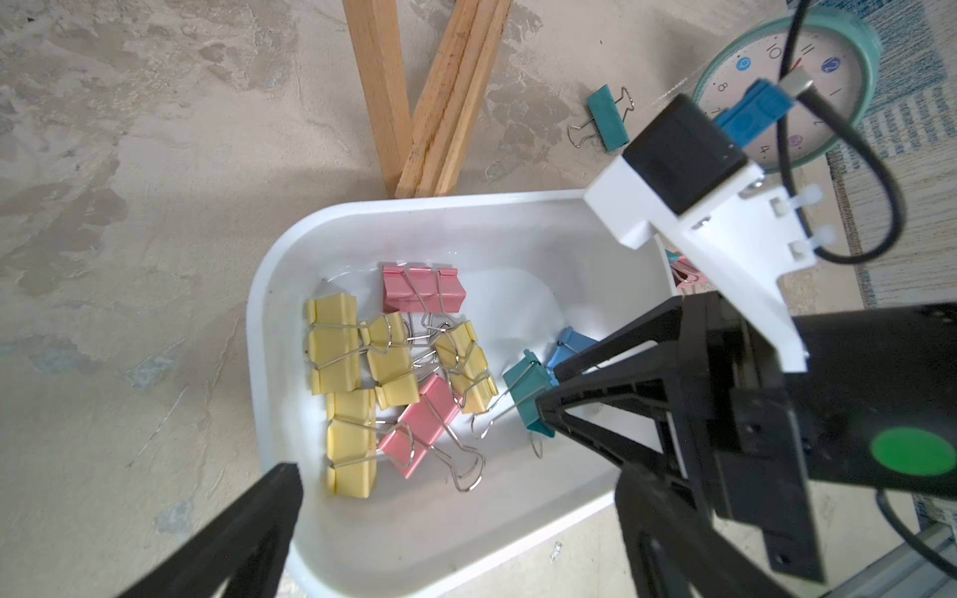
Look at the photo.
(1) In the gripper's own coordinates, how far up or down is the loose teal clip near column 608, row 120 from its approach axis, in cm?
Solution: The TCP, moving up or down in the gripper's frame to center on the loose teal clip near column 608, row 120, needs to go 8.0 centimetres up.
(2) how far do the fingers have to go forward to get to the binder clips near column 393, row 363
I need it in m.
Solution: About 0.095 metres along the axis.
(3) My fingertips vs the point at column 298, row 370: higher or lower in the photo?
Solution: The fingertips are lower in the photo.
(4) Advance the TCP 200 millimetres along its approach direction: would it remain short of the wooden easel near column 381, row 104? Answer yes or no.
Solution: no
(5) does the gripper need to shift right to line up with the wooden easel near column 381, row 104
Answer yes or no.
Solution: no
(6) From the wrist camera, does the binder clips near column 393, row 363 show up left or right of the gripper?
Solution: Should be left.
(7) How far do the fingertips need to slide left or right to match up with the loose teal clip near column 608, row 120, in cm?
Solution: For the loose teal clip near column 608, row 120: 13.0 centimetres right.
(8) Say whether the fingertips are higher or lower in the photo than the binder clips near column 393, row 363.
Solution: In the photo, the fingertips appear lower than the binder clips near column 393, row 363.
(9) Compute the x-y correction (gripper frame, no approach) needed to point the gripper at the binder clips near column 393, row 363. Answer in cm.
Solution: The in-plane displacement from the gripper axis to the binder clips near column 393, row 363 amounts to 4.1 centimetres left and 3.6 centimetres down.
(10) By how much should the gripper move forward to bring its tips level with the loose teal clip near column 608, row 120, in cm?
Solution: The loose teal clip near column 608, row 120 is 26.9 centimetres ahead.
